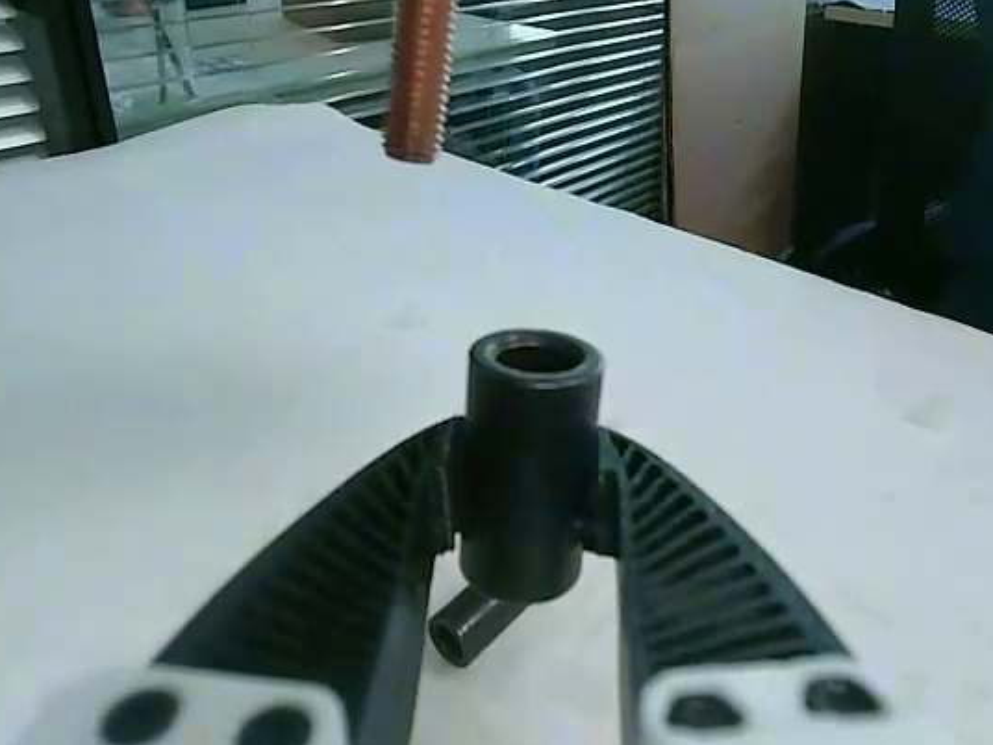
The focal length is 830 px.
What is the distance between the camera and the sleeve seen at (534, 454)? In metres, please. approximately 0.13 metres
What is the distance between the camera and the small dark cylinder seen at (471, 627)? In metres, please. approximately 0.26 metres
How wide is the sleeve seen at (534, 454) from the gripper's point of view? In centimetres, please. approximately 2 centimetres
